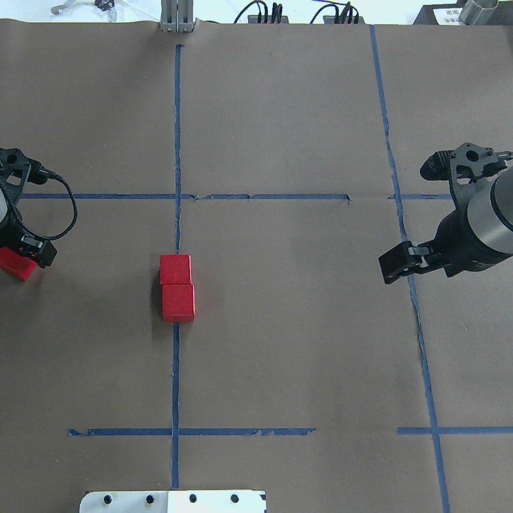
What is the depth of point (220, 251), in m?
0.86
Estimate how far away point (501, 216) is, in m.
0.48
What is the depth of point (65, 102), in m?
0.97
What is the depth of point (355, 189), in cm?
90.5
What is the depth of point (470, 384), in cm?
78.8
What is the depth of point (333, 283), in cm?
84.3
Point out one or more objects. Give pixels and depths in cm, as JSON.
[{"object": "red block from side", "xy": [178, 300], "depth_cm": 77.9}, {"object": "red block", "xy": [174, 268], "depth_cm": 79.4}, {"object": "metal cup", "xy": [474, 12], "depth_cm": 107.8}, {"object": "aluminium frame post", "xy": [177, 16], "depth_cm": 99.2}]
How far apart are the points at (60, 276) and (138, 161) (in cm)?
25.8
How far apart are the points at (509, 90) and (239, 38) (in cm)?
54.5
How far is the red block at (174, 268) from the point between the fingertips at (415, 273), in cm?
35.2
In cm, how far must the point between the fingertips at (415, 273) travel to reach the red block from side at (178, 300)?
34.5
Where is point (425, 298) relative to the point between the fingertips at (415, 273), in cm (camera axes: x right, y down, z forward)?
7.8, 4.7, 13.8
